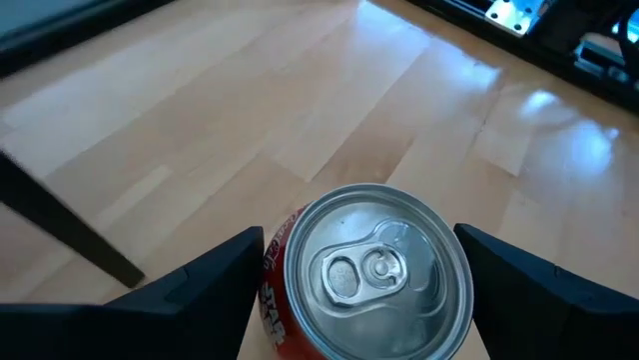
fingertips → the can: 0.028m
